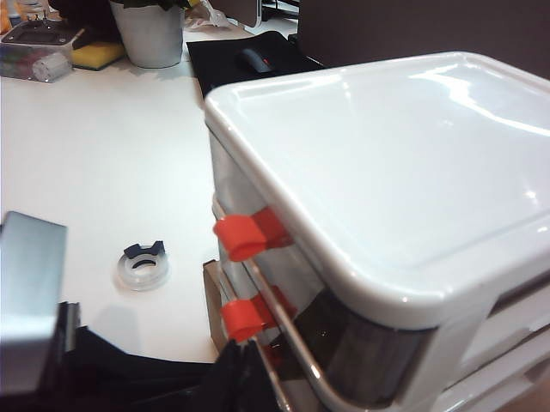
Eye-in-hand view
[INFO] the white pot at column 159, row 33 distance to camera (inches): 31.8
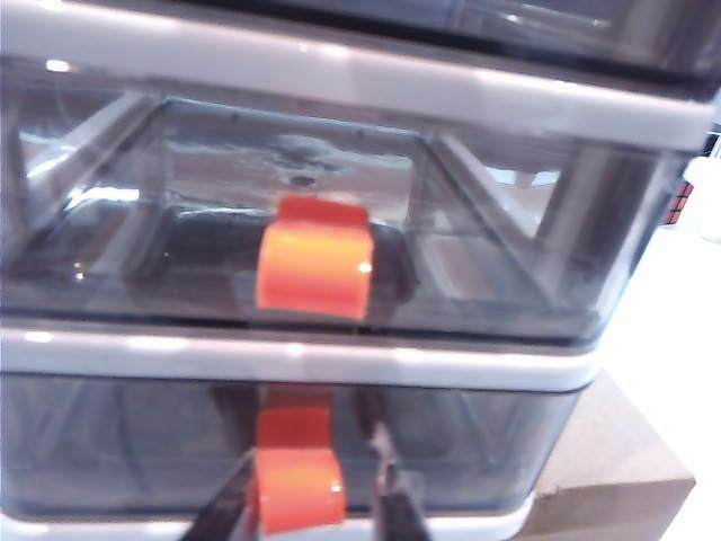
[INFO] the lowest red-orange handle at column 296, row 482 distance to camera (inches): 3.5
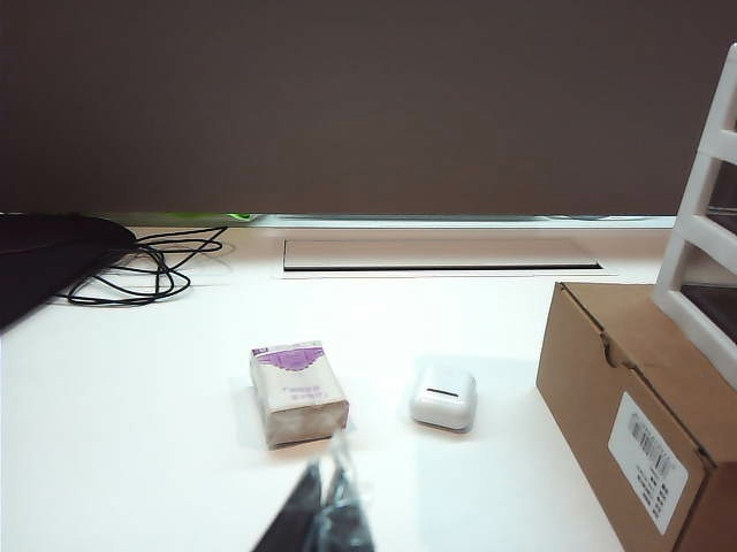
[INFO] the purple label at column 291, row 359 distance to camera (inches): 14.5
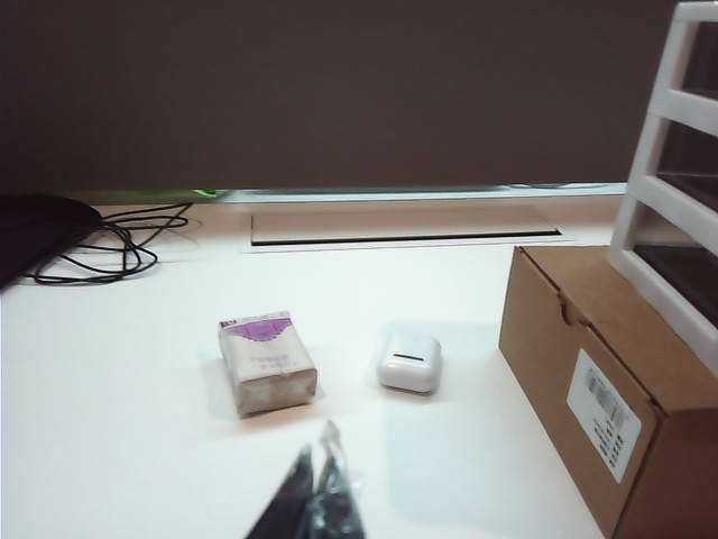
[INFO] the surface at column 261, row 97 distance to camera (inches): 23.5
